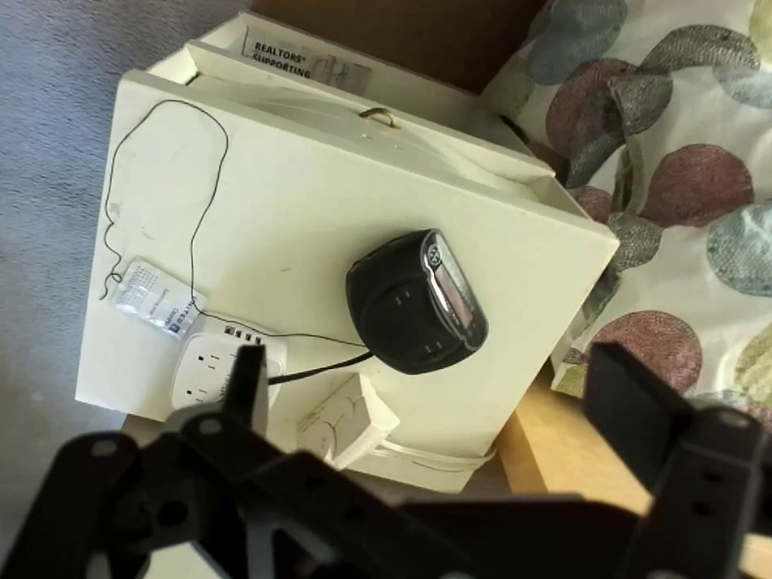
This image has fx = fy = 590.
Q: Grasp planning: width of the black clock radio at x=421, y=322?
(A) 0.040 m
(B) 0.066 m
(C) 0.109 m
A: C
Q: Would you mind estimating how wide the small packet at x=150, y=296 is?
(A) 0.078 m
(B) 0.047 m
A: A
